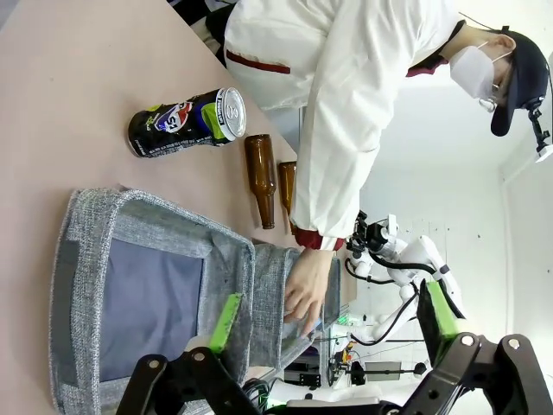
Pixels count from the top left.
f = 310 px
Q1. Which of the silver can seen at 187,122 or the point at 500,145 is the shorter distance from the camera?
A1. It looks like the silver can seen at 187,122 is nearer.

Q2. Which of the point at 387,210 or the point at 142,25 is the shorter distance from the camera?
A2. It looks like the point at 142,25 is nearer.

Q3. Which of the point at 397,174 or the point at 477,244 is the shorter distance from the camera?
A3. It looks like the point at 477,244 is nearer.

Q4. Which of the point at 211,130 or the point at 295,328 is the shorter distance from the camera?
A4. It looks like the point at 211,130 is nearer.

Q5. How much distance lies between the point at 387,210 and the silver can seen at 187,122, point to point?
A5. Approximately 341 cm.

